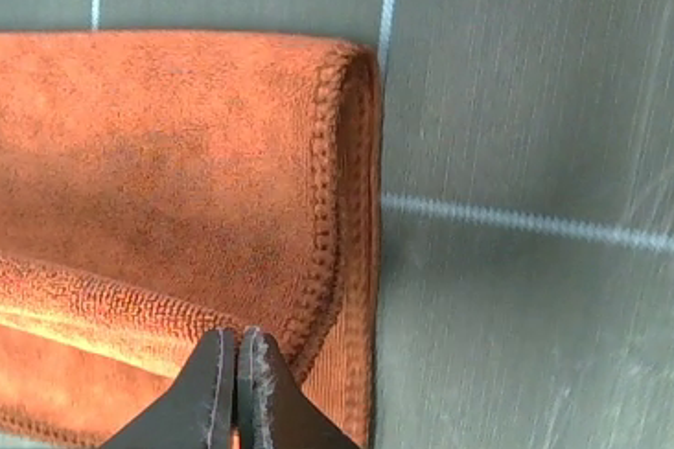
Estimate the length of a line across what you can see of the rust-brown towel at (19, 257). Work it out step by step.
Physical size: about 15.4 cm
Endpoints: (19, 34), (19, 431)
Apparent size = 431 - 34 = 397 px
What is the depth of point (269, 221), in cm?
21.0
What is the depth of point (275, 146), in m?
0.207
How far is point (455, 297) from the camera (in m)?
0.200
